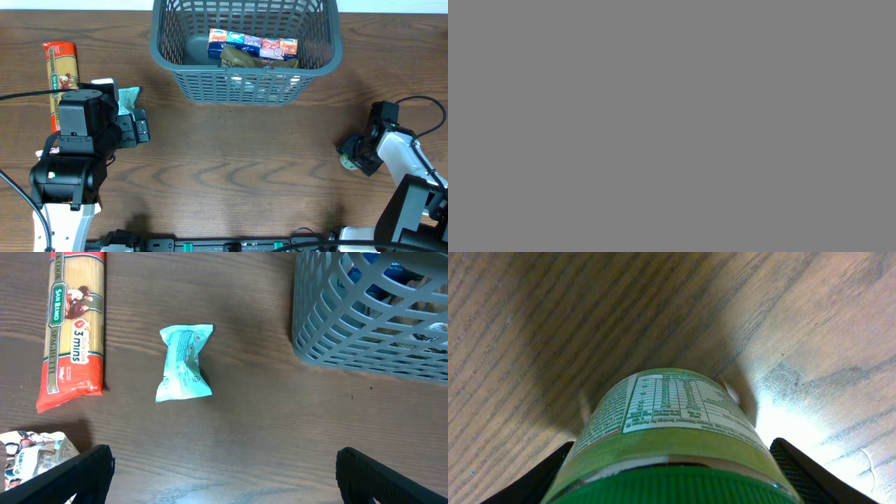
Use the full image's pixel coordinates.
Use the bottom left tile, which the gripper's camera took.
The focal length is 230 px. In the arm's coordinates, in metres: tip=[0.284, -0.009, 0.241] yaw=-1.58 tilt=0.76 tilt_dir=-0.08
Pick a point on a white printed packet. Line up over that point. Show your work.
White printed packet: at (28, 455)
Going straight down, the gripper lands at: (213, 451)
Gap right in the image ≈ -0.245 m
Gap up in the image ≈ -0.007 m
Image right, in the arm's axes = (cos(yaw), sin(yaw)) = (cos(-1.58), sin(-1.58)) = (-0.009, -1.000)
Image up, in the arm's axes = (-sin(yaw), cos(yaw)) = (1.000, -0.009)
Move = gap right × image right + gap up × image up = -0.245 × (-0.009, -1.000) + (-0.007) × (1.000, -0.009) = (-0.005, 0.245) m
New position = tip + move = (0.284, -0.009) + (-0.005, 0.245) = (0.279, 0.236) m
Length of the move = √((-0.005)² + 0.245²) = 0.245 m
Lined up before moving (within 0.02 m)? 0.245 ≥ 0.02, so no
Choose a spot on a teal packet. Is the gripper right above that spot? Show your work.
Teal packet: at (183, 363)
Going straight down, the gripper lands at: (213, 451)
Gap right in the image ≈ -0.045 m
Gap up in the image ≈ 0.116 m
Image right, in the arm's axes = (cos(yaw), sin(yaw)) = (cos(-1.58), sin(-1.58)) = (-0.009, -1.000)
Image up, in the arm's axes = (-sin(yaw), cos(yaw)) = (1.000, -0.009)
Move = gap right × image right + gap up × image up = -0.045 × (-0.009, -1.000) + 0.116 × (1.000, -0.009) = (0.116, 0.044) m
New position = tip + move = (0.284, -0.009) + (0.116, 0.044) = (0.400, 0.035) m
Length of the move = √(0.116² + 0.044²) = 0.124 m
Lined up (within 0.02 m)? 0.124 ≥ 0.02, so no
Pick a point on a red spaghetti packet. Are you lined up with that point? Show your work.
Red spaghetti packet: at (75, 322)
Going straight down, the gripper lands at: (213, 451)
Gap right in the image ≈ -0.217 m
Gap up in the image ≈ 0.187 m
Image right, in the arm's axes = (cos(yaw), sin(yaw)) = (cos(-1.58), sin(-1.58)) = (-0.009, -1.000)
Image up, in the arm's axes = (-sin(yaw), cos(yaw)) = (1.000, -0.009)
Move = gap right × image right + gap up × image up = -0.217 × (-0.009, -1.000) + 0.187 × (1.000, -0.009) = (0.189, 0.215) m
New position = tip + move = (0.284, -0.009) + (0.189, 0.215) = (0.473, 0.206) m
Length of the move = √(0.189² + 0.215²) = 0.286 m
Lined up (within 0.02 m)? 0.286 ≥ 0.02, so no
